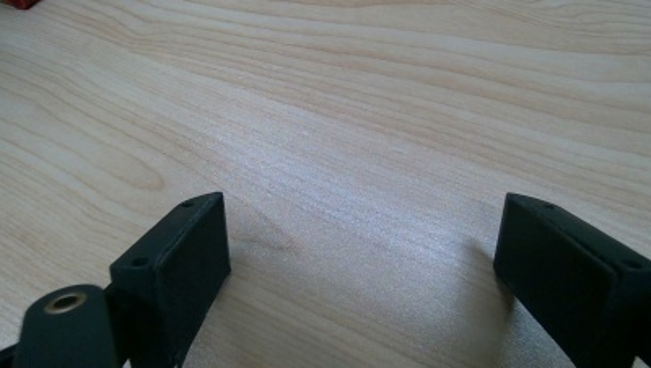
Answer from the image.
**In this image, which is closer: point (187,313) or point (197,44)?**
point (187,313)

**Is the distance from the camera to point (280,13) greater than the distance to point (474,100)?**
yes

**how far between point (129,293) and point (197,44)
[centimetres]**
about 11.9 cm

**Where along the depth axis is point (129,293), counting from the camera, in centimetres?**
about 6.0 cm

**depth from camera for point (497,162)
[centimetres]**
about 11.7 cm

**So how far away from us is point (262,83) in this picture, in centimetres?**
about 13.7 cm

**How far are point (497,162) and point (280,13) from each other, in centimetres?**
about 11.1 cm

